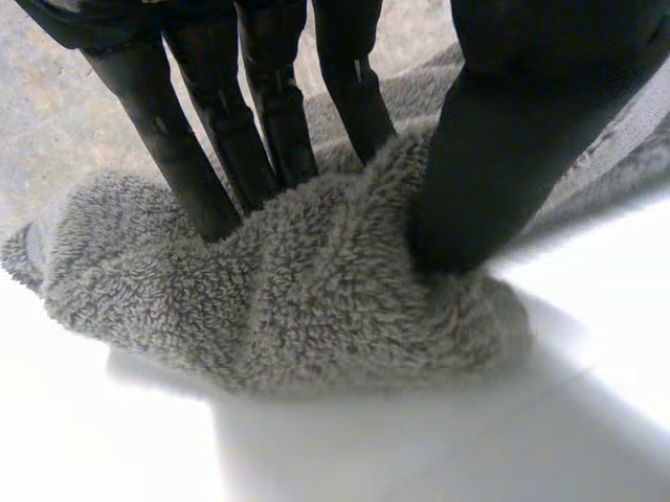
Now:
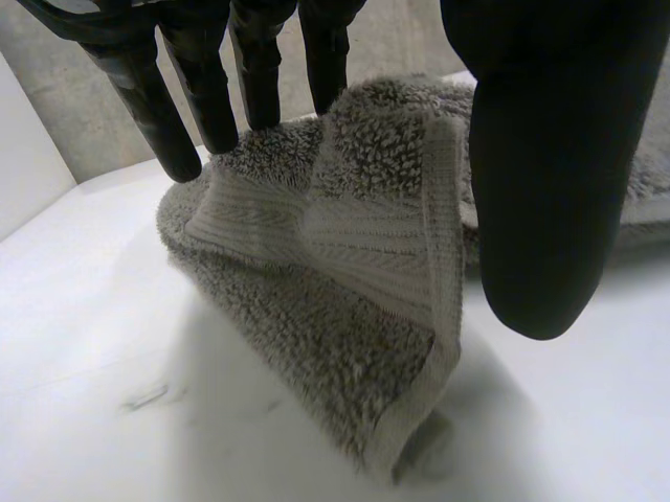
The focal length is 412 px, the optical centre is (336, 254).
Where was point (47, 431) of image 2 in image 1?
out of view
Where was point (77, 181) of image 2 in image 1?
out of view
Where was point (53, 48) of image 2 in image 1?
out of view
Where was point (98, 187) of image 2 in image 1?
out of view
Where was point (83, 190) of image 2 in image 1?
out of view
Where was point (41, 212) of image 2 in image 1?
out of view
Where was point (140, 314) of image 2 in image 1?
out of view
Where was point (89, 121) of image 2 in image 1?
out of view
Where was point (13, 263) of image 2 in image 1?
out of view
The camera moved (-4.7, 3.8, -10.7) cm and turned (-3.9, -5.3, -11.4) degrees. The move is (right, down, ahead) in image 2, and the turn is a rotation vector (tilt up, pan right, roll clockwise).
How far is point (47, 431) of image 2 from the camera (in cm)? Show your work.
Same point in image 1: out of view, so can't triangulate
Depth ≈ 15.3 cm
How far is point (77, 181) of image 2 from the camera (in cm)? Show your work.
Same point in image 1: out of view, so can't triangulate
Depth ≈ 65.0 cm
